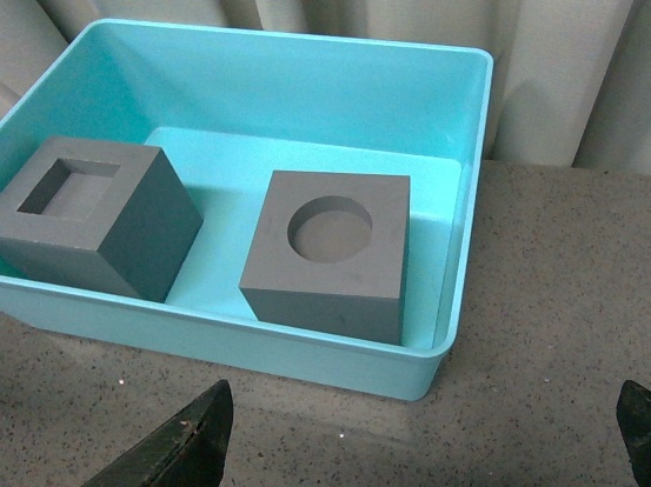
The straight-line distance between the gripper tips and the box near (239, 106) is 38.4 cm.
